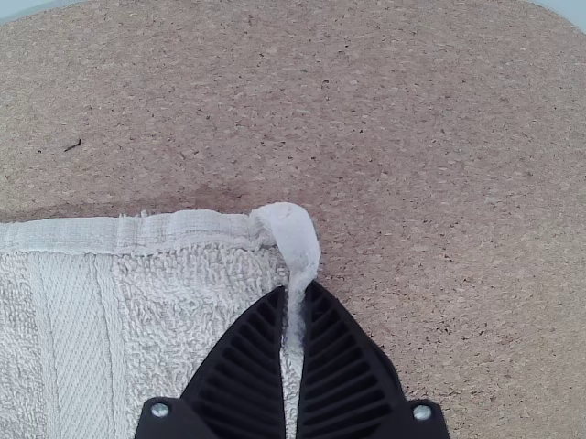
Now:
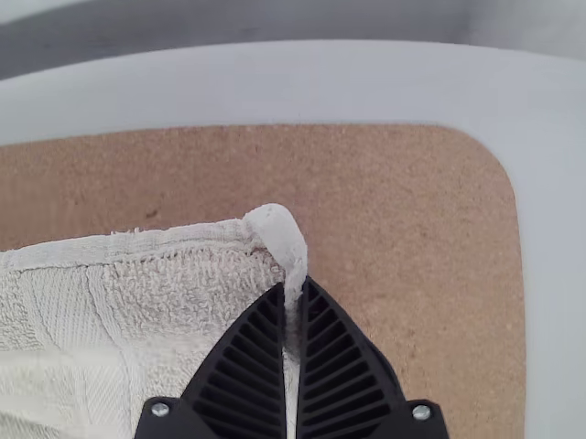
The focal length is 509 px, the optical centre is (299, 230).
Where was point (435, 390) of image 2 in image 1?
[531, 417]
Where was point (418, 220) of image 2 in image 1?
[520, 151]
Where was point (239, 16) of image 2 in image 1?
out of view
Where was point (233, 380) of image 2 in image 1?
on the gripper
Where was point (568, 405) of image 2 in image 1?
out of view
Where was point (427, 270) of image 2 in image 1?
[533, 233]
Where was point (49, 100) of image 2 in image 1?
out of view
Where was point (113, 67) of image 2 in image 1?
out of view
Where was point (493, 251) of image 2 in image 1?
out of view
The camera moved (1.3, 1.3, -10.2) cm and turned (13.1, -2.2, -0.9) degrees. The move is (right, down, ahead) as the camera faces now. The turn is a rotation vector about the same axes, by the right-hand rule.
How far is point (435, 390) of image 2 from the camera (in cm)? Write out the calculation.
In image 1: (531, 417)
Lens distortion: too large to triangulate
Depth: about 21.0 cm
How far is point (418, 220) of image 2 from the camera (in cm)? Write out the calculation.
In image 1: (520, 151)
Lens distortion: too large to triangulate
Depth: about 23.1 cm
